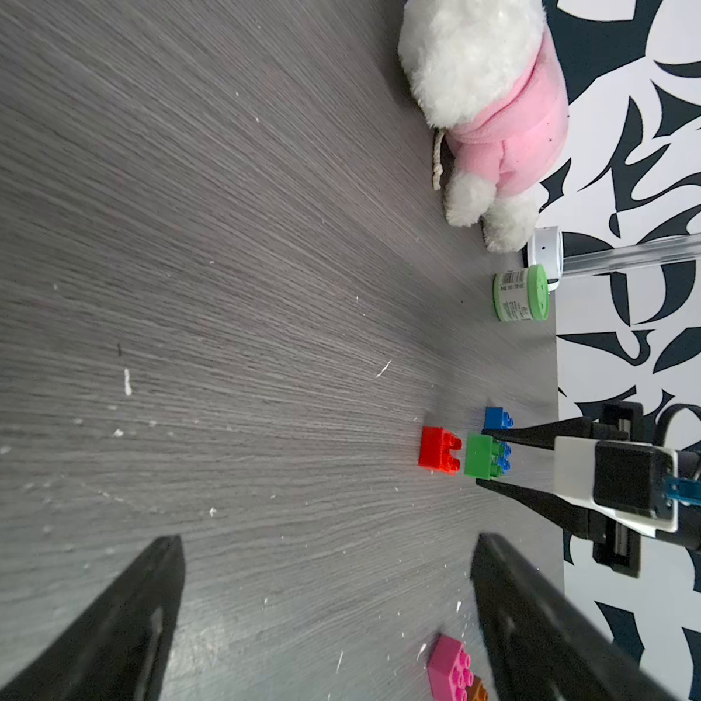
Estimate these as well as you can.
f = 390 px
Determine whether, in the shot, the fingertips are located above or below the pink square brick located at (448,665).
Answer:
The fingertips appear above the pink square brick located at (448,665) in the shot.
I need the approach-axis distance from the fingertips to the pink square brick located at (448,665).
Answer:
4.1 in forward.
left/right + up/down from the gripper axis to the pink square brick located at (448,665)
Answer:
Shift 4.0 in right and 10.4 in down.
